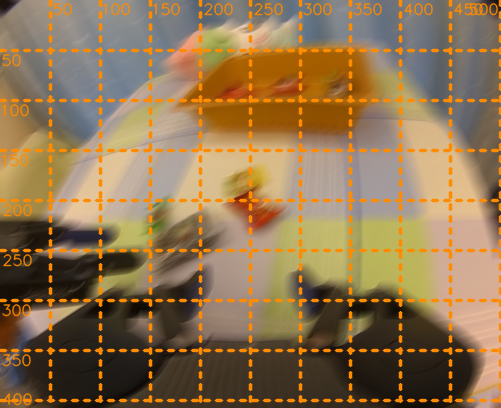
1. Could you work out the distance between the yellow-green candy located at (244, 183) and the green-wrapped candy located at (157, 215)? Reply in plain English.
Approximately 0.112 meters.
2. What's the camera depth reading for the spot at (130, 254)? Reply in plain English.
Close to 0.178 meters.
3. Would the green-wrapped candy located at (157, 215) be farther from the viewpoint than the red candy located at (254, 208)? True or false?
True
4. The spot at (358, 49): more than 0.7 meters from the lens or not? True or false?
False
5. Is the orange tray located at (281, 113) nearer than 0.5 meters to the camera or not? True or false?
True
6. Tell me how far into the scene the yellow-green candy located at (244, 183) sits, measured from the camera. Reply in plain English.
Somewhere near 0.262 meters.
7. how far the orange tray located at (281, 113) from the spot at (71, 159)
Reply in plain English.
My estimate is 1.380 meters.
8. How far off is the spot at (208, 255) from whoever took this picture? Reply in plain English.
The spot at (208, 255) sits about 0.235 meters away.
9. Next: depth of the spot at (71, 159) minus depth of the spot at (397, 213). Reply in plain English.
The spot at (71, 159) is farther by 0.877 meters.
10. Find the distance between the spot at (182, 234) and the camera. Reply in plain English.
The depth is 0.232 meters.
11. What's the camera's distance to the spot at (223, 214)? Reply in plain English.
0.259 meters, roughly.
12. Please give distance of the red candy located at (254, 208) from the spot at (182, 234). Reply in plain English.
It comes to 0.078 meters.
